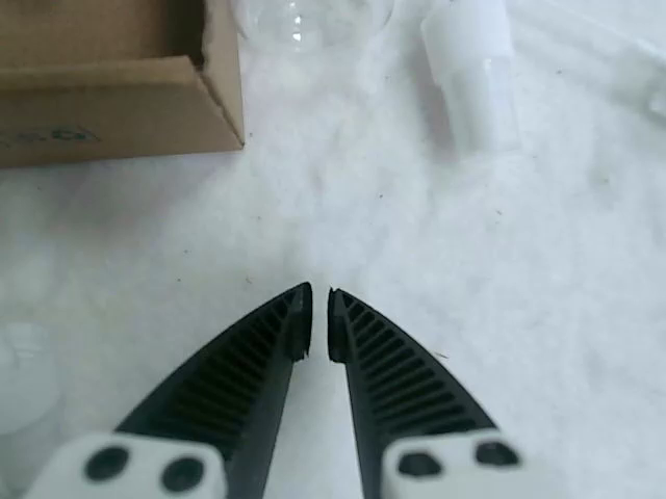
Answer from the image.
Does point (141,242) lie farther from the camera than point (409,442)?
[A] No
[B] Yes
[B] Yes
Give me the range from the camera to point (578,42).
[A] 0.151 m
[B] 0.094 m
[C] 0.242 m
[A] 0.151 m
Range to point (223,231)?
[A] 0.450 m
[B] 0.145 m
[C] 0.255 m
[B] 0.145 m
